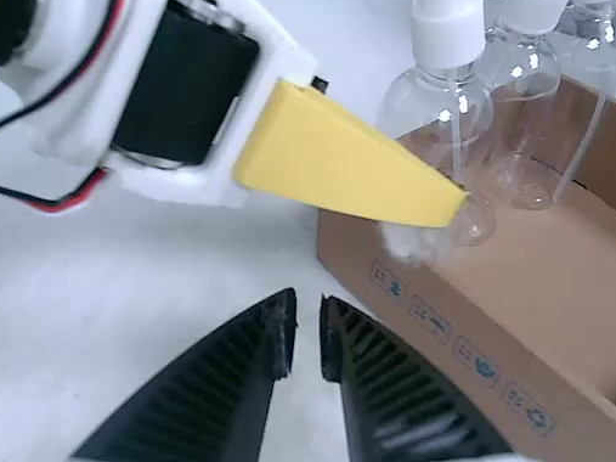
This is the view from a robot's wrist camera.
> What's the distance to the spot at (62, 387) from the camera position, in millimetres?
204mm
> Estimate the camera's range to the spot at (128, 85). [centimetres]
10.6cm
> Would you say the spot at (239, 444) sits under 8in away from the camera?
Yes
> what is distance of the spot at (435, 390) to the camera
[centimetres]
9.8cm
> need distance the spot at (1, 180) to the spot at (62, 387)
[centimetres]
12.5cm
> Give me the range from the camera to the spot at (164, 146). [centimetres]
12.0cm
